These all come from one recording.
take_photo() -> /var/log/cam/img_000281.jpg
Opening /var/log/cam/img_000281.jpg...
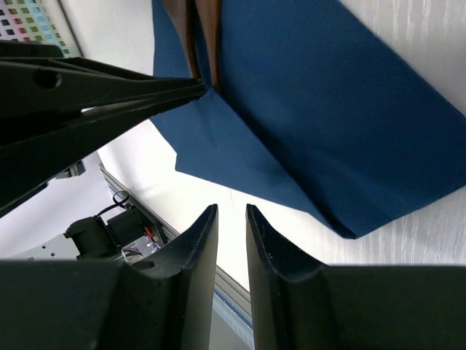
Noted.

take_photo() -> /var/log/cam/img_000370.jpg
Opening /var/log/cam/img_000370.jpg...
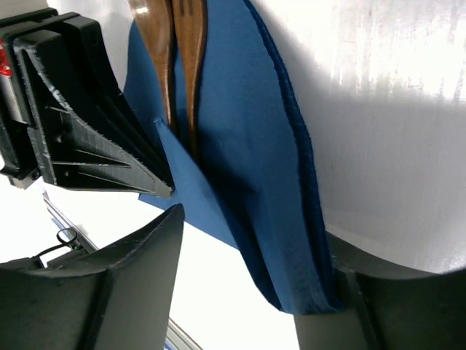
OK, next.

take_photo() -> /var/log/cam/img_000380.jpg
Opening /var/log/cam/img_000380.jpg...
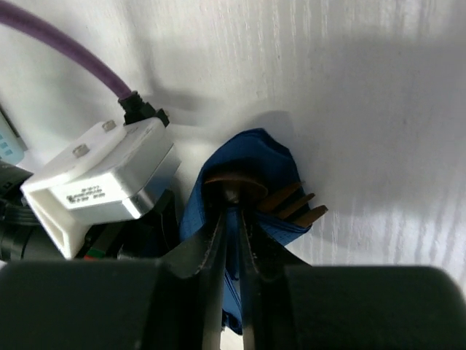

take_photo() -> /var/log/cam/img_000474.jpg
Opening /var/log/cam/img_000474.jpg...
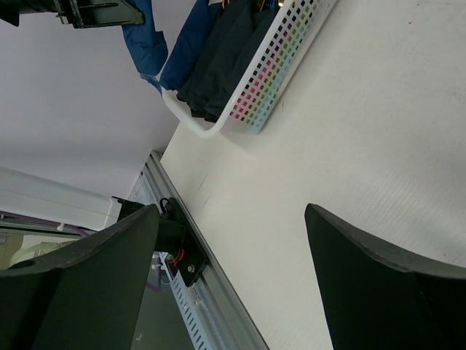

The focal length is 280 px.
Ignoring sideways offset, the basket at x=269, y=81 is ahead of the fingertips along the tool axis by 28.4 centimetres.
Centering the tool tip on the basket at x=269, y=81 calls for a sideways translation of 5.2 centimetres right.
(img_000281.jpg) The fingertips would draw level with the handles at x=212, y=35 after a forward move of 7.7 centimetres.
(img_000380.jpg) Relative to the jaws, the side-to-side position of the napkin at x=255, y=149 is 1.0 centimetres right.
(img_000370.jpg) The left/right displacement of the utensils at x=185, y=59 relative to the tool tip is 2.6 centimetres left.
